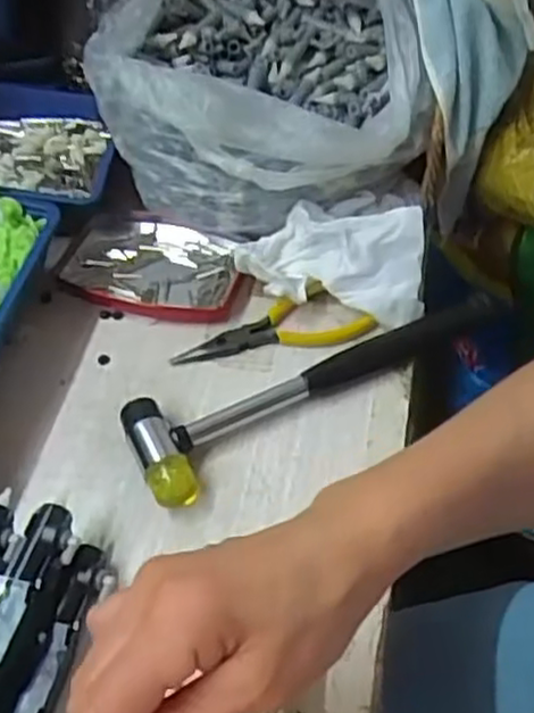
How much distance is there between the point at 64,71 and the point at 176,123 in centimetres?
17.8

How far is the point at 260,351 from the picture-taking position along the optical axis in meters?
0.474

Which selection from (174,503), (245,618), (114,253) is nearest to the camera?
(245,618)

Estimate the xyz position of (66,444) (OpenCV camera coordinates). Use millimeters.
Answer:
(-113, 49, 443)

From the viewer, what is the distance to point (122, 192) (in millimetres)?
545

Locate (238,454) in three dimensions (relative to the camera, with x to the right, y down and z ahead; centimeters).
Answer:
(-1.6, 5.3, 42.8)

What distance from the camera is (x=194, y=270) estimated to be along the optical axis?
526 mm

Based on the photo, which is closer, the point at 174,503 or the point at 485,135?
the point at 174,503

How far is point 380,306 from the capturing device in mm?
470

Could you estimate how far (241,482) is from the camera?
0.419m

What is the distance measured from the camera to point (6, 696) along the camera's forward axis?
33.8 centimetres

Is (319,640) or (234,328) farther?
(234,328)

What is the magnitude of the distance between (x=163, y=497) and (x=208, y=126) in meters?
0.221

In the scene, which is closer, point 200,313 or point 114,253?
point 200,313

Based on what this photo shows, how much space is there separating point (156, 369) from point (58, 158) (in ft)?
0.625

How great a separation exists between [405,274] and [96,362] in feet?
0.645

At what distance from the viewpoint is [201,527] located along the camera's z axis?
1.330 ft

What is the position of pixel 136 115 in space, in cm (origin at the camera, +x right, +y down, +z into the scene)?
(-8.4, -15.6, 49.7)

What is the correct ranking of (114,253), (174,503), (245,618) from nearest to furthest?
(245,618) → (174,503) → (114,253)

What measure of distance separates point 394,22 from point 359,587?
14.80 inches

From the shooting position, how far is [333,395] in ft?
1.460

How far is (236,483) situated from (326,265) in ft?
0.490

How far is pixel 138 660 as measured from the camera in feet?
0.755
